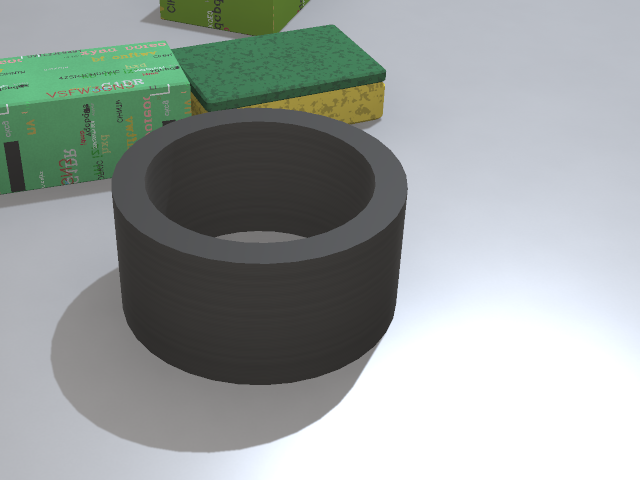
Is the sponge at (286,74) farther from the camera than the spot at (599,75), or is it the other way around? I think the spot at (599,75).
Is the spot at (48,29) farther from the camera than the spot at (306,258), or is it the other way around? I think the spot at (48,29).
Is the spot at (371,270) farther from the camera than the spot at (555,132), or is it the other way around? I think the spot at (555,132).
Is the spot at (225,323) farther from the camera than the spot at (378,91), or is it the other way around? I think the spot at (378,91).
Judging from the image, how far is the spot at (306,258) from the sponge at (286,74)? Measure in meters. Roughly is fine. Around 0.17 m.
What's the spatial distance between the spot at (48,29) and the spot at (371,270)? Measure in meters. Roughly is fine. Around 0.30 m, point to point.
